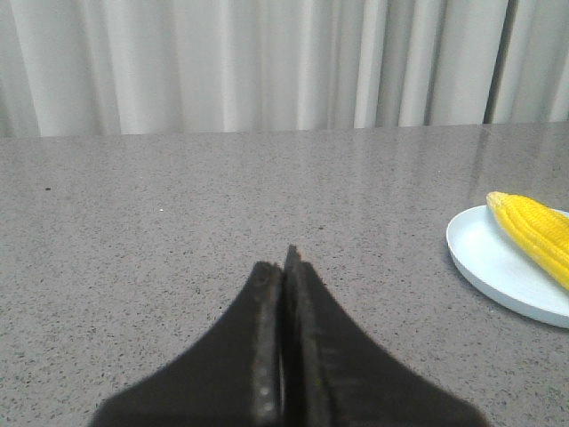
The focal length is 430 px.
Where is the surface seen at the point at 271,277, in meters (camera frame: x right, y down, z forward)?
(-0.003, 0.021, 0.108)

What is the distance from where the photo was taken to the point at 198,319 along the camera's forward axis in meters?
0.35

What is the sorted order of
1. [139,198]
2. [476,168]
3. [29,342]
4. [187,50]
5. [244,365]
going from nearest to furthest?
[244,365], [29,342], [139,198], [476,168], [187,50]

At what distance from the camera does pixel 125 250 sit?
0.44 metres

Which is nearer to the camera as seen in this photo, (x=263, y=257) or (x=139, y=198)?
(x=263, y=257)

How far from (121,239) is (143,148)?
0.28 m

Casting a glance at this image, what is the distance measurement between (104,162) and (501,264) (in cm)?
53.6

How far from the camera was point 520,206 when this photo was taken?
1.420ft

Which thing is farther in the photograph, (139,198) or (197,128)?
(197,128)

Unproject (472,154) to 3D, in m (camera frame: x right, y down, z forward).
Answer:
(0.289, -0.061, 0.677)

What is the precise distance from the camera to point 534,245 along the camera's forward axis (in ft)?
1.31

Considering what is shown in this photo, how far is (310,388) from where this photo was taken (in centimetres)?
7.2

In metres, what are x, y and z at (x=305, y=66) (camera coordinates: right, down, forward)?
(0.034, -0.214, 0.735)

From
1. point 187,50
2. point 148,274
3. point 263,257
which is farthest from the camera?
point 187,50

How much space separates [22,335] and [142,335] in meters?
0.09

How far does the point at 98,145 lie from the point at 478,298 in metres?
0.60

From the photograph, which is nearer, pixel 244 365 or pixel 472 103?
pixel 244 365

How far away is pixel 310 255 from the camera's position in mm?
432

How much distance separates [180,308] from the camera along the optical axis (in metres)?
0.36

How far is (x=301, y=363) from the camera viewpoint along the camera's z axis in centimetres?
8.0

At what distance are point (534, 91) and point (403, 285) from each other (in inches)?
24.45

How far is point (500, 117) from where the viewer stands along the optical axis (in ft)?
2.71

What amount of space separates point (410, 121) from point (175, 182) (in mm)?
454
